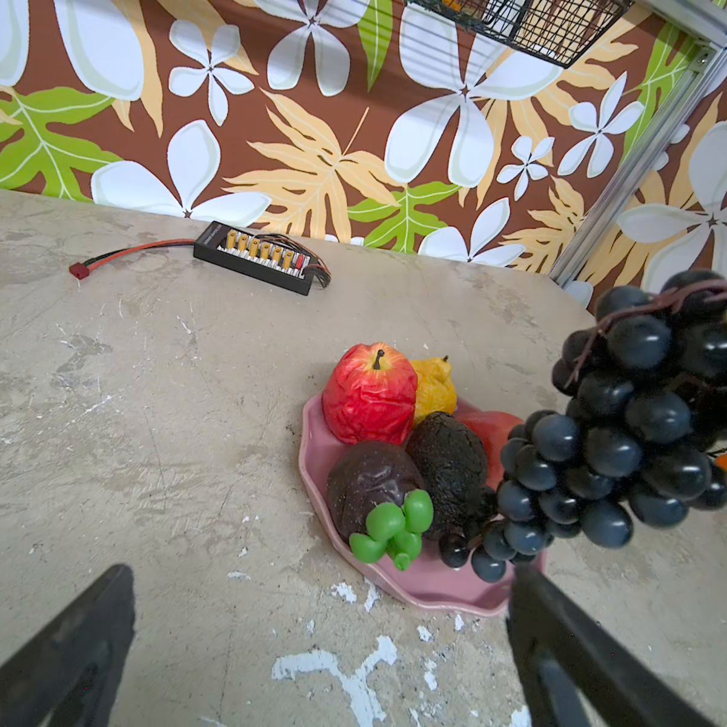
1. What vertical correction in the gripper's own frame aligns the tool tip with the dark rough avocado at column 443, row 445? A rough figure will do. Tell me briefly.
Move 82 mm down.
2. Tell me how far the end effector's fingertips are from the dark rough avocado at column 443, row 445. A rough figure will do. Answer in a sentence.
Distance from the claw tips to the dark rough avocado at column 443, row 445 is estimated at 194 mm.
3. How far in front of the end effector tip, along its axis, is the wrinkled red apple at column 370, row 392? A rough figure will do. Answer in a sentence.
The approach-axis offset between the TCP and the wrinkled red apple at column 370, row 392 is 174 mm.
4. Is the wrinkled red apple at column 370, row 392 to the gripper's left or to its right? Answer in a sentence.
Relative to the end effector, the wrinkled red apple at column 370, row 392 falls on the right.
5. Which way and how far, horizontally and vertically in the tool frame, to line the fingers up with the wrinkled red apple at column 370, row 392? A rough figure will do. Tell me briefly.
It's 33 mm right and 55 mm down.
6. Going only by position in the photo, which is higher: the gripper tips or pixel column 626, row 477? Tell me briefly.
Pixel column 626, row 477 is higher in the photo.
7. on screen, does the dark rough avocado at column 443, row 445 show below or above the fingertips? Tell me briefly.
The dark rough avocado at column 443, row 445 appears above the fingertips in the image.
